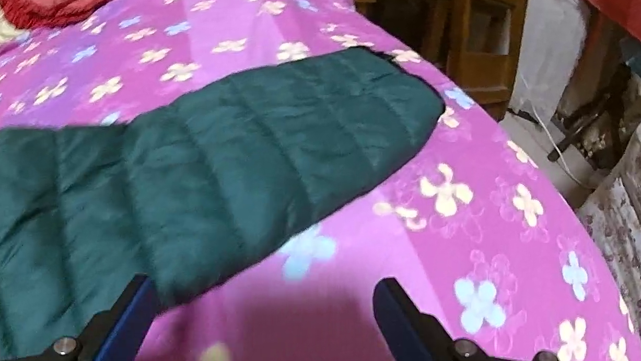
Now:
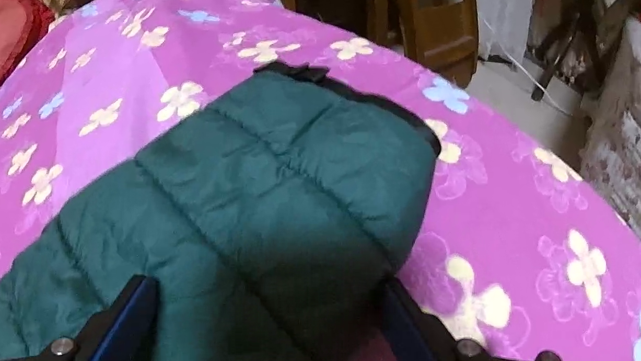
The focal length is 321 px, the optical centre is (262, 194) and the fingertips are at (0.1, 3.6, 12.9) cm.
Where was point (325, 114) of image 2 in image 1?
[389, 76]
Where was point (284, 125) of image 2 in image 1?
[367, 73]
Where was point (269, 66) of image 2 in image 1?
[358, 47]
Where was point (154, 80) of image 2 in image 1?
[274, 34]
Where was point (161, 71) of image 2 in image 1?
[280, 30]
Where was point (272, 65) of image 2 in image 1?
[361, 47]
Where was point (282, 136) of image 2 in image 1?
[367, 77]
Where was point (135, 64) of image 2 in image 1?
[258, 20]
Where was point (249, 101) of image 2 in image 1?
[350, 58]
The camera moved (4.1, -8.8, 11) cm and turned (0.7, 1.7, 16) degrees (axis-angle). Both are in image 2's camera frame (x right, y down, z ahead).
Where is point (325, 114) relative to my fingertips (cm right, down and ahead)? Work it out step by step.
Same point in image 1: (389, 76)
Lens distortion: too large to triangulate
Depth by eye ≈ 13.9 cm
Right of the camera ≈ 2.9 cm
Down from the camera ≈ -3.6 cm
From the fingertips = (right, down, depth) − fingertips = (2.9, -3.6, 13.9) − (0.1, 3.6, 12.9) = (2.8, -7.2, 1.0) cm
Is that point where the fingertips would close? no
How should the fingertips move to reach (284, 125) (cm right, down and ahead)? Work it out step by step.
Same point in image 1: (367, 73)
Lens distortion: too large to triangulate
Depth by eye ≈ 14.2 cm
Right of the camera = (x − centre x) × depth ÷ focal length = (284 − 262) × 14.2 ÷ 321 = 1.0 cm
Down from the camera = (y − centre y) × depth ÷ focal length = (125 − 194) × 14.2 ÷ 321 = -3.1 cm
From the fingertips = (right, down, depth) − fingertips = (1.0, -3.1, 14.2) − (0.1, 3.6, 12.9) = (0.9, -6.7, 1.3) cm
Is that point where the fingertips would close? no
